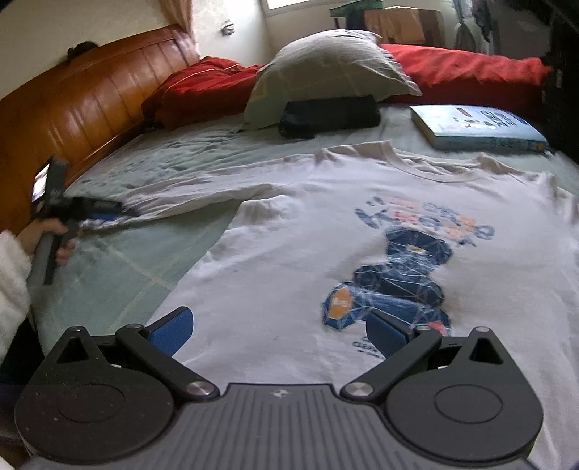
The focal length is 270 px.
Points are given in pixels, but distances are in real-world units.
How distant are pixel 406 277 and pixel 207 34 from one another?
2.10 metres

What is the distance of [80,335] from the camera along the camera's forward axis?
0.232 feet

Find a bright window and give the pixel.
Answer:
[289,3]

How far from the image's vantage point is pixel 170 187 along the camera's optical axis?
0.47 metres

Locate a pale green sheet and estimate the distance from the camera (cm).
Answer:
(152, 274), 29.1 cm

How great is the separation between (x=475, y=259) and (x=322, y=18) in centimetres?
242.4

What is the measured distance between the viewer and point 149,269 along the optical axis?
0.983 feet

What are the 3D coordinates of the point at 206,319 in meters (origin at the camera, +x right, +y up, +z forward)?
(-0.064, -0.062, 0.223)

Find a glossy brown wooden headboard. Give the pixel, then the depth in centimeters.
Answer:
[83, 105], 83.3 centimeters

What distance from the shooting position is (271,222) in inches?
11.89

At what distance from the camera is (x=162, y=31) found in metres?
1.07

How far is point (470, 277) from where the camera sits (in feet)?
0.60

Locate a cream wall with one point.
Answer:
(108, 14)

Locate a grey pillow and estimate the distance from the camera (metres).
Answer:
(325, 61), 0.530 metres

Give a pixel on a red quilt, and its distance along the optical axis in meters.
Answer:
(470, 68), 0.467 meters

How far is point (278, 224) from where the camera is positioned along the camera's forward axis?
29.7 cm

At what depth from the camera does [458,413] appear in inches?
1.60

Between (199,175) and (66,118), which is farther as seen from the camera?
(66,118)

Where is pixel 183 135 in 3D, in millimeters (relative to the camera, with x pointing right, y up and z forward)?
(-314, 368, 786)

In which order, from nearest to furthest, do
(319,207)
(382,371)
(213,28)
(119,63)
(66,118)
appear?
(382,371) < (319,207) < (66,118) < (119,63) < (213,28)

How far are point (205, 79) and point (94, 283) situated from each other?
3.070 ft

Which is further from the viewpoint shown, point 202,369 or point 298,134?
point 298,134

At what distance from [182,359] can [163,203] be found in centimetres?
30.3
